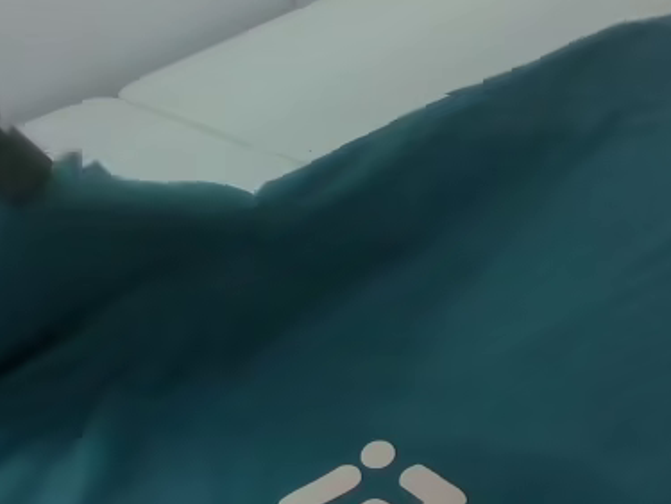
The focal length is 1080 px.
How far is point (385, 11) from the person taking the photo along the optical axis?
3.178 feet

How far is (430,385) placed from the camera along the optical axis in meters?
0.465

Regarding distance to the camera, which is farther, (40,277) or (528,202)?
(528,202)

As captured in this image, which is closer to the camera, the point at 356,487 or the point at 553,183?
the point at 356,487

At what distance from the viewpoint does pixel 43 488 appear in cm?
44.3

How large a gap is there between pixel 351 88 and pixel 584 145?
8.64 inches

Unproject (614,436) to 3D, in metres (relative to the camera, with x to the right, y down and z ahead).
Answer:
(0.105, 0.070, 0.417)

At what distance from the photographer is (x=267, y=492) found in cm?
42.0

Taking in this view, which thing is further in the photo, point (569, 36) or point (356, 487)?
point (569, 36)

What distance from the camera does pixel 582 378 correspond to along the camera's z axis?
0.454 m

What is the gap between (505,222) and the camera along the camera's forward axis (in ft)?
1.916

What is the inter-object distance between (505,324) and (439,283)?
2.03 inches

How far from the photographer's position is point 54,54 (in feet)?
2.947

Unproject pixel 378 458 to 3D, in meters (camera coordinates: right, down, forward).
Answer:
(0.017, 0.082, 0.428)

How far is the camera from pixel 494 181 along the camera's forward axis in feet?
2.040

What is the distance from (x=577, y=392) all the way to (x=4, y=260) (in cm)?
25.9

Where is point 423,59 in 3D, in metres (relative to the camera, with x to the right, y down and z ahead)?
(0.066, -0.147, 0.842)

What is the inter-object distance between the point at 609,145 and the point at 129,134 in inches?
14.02

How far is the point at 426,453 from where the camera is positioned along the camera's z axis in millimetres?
426

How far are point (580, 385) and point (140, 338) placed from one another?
209 millimetres

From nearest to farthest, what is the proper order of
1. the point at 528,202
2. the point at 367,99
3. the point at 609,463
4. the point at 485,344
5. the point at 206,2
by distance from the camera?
the point at 609,463, the point at 485,344, the point at 528,202, the point at 367,99, the point at 206,2

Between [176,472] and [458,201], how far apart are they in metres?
0.245

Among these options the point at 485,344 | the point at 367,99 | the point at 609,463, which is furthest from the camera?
the point at 367,99
